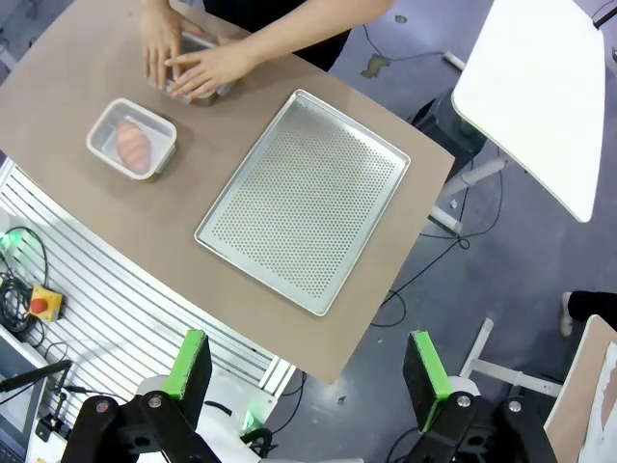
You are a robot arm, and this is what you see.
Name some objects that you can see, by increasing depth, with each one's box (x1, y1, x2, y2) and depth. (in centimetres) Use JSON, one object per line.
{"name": "red emergency stop button", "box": [30, 299, 48, 314], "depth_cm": 64.7}
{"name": "brown bread roll", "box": [117, 120, 150, 175], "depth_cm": 67.5}
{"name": "perforated metal tray", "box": [195, 90, 410, 315], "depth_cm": 72.1}
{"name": "white table", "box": [0, 159, 295, 422], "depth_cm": 76.1}
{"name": "white table", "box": [459, 314, 617, 463], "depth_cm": 86.8}
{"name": "white table", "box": [442, 0, 605, 222], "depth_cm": 88.0}

